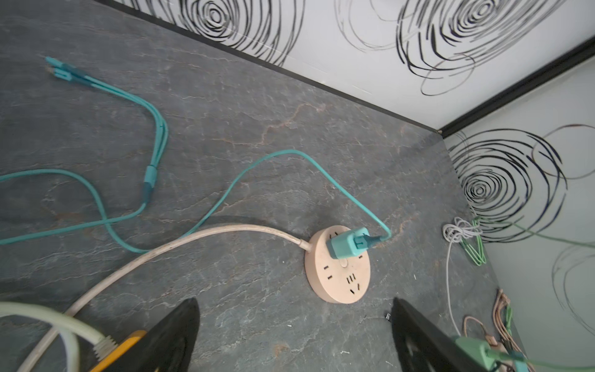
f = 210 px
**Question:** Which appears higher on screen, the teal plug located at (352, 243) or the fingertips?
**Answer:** the teal plug located at (352, 243)

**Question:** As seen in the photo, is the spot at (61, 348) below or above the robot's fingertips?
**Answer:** below

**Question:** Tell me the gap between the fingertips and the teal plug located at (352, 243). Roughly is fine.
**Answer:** 18 cm

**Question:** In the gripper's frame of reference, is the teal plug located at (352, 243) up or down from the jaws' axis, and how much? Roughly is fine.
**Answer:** down: 8 cm

